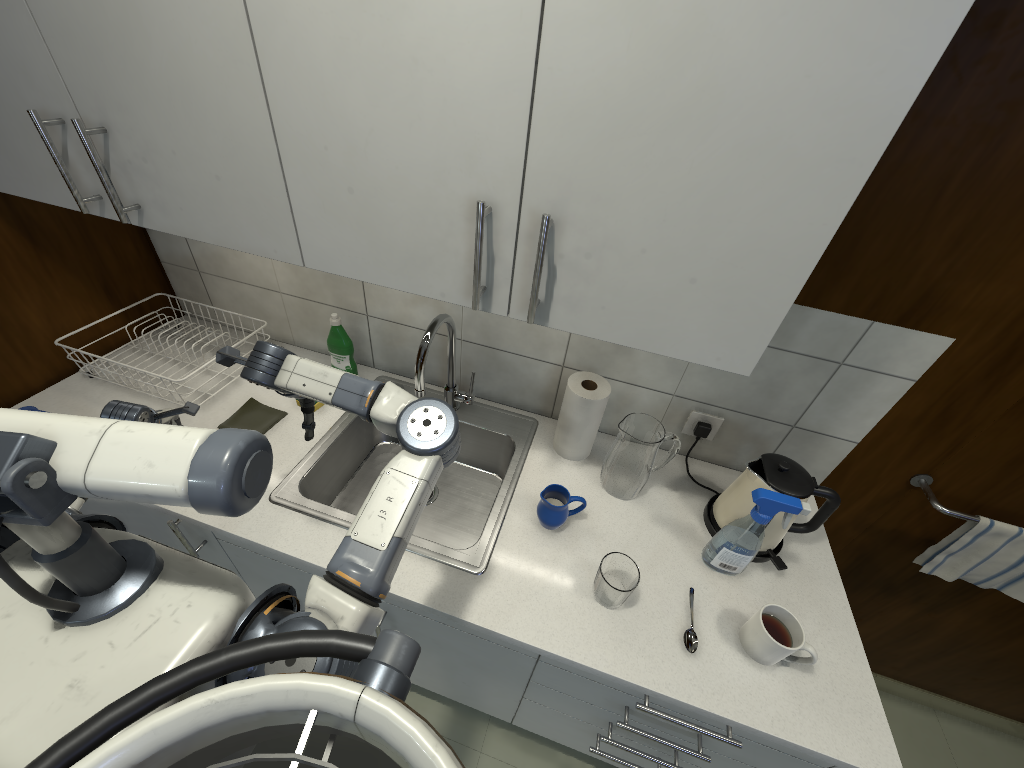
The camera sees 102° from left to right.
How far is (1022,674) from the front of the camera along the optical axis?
1.35 m

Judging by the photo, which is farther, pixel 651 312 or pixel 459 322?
pixel 459 322

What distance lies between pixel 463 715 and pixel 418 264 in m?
1.52

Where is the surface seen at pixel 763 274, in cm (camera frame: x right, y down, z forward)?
(33.8, -14.7, 56.1)

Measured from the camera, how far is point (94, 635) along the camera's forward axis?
36.1cm

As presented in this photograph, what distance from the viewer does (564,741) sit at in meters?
1.25

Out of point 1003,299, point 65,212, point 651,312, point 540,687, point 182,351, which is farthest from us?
point 182,351

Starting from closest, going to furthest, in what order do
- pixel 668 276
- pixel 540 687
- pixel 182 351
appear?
1. pixel 668 276
2. pixel 540 687
3. pixel 182 351

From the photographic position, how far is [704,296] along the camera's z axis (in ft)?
1.97

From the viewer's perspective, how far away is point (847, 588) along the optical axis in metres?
1.35

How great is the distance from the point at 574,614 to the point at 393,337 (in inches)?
34.83

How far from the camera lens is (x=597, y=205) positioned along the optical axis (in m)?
0.57

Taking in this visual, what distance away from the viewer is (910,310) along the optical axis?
2.723ft

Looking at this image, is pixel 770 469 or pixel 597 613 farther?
pixel 770 469

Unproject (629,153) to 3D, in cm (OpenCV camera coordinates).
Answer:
(14.7, -28.8, 52.3)

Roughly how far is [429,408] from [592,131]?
40.4cm

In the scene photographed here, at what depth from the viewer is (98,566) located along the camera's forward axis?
36.4 centimetres

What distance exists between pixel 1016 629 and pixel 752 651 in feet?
3.78

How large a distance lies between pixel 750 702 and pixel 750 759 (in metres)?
0.31

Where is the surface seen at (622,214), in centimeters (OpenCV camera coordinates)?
(15.0, -23.0, 56.7)

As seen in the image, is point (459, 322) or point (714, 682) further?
point (459, 322)

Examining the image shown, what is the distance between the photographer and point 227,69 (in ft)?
1.98

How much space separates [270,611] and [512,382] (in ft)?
2.89
